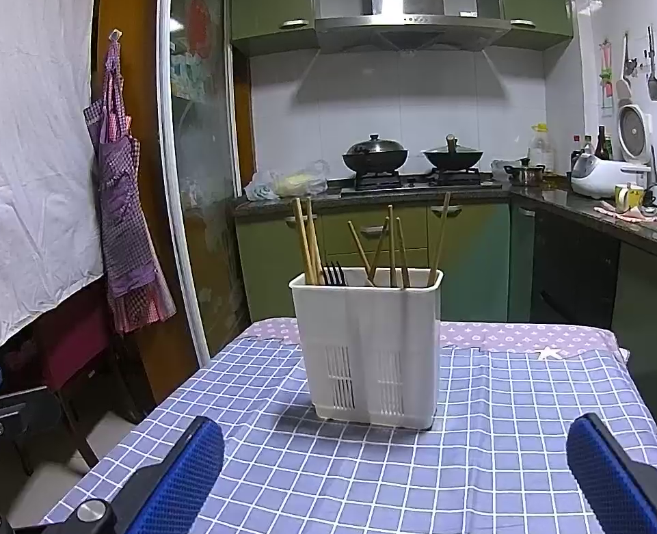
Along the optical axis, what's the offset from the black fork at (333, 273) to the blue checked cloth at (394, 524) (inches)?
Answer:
-6.4 in
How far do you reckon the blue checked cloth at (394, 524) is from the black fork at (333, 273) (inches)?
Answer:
10.3 in
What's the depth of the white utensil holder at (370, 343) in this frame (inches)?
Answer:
15.6 in
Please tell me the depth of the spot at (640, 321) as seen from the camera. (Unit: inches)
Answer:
33.8 in
